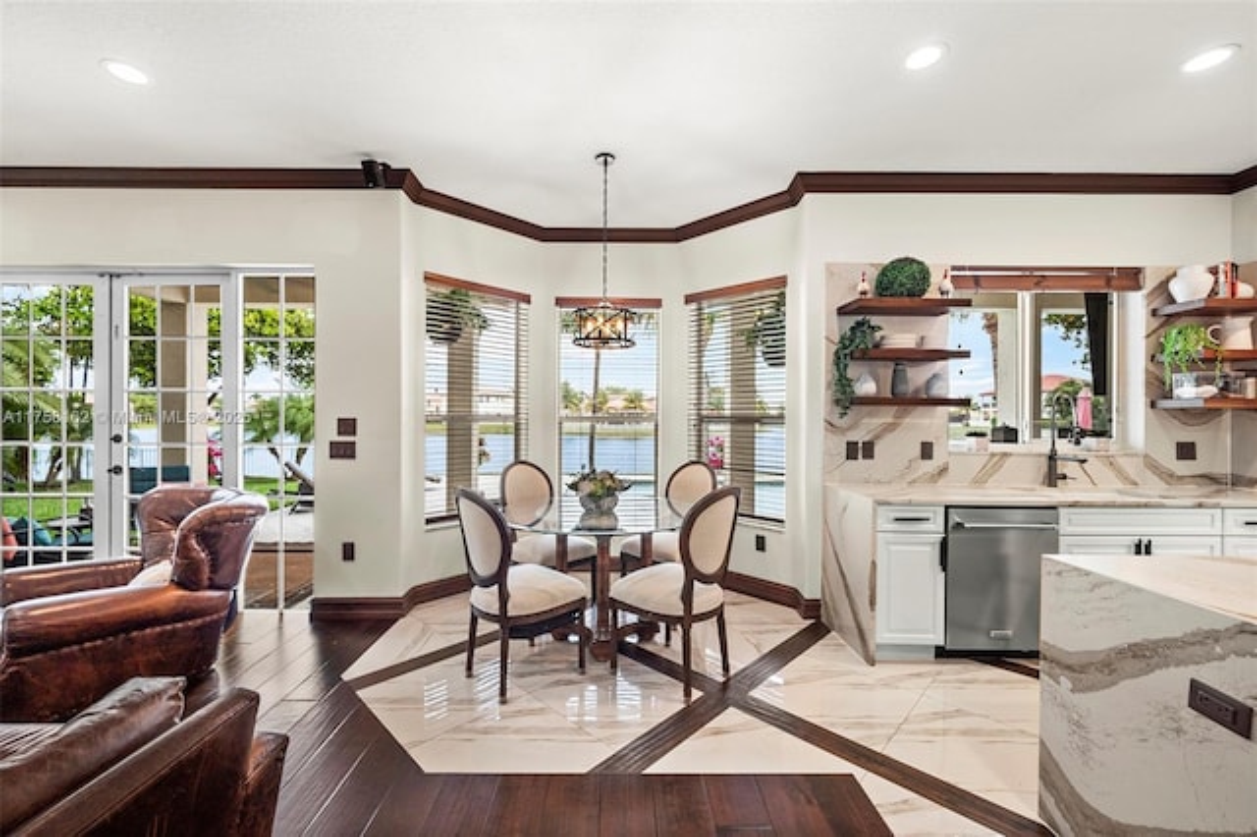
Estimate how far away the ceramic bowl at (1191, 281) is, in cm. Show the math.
Opposite edges: (1168, 283), (1214, 283)
Real size ≈ 28.7 cm
Size in the image = 1214 − 1168 = 46 px
Focal length ≈ 610 px
Distance from the camera = focal length × real size / size in the image = 610 × 28.7 / 46 = 380.6 cm
